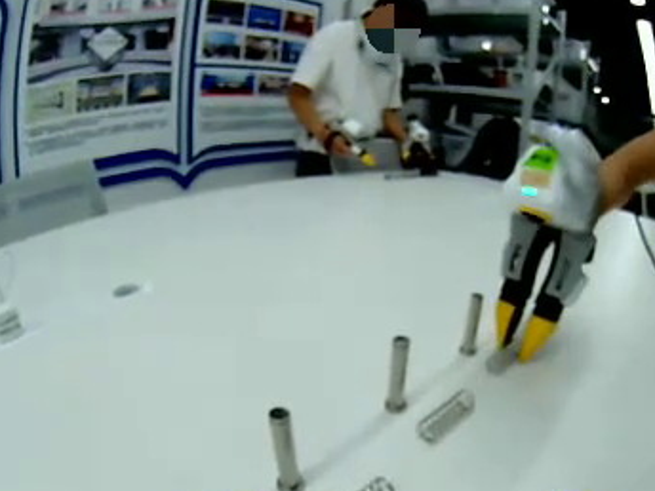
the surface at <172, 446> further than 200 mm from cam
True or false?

True.

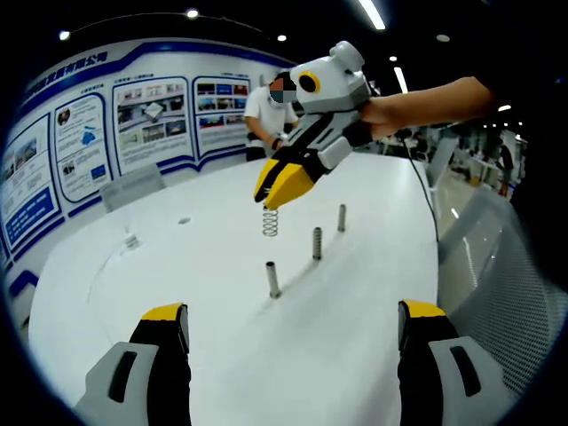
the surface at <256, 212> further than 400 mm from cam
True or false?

True.

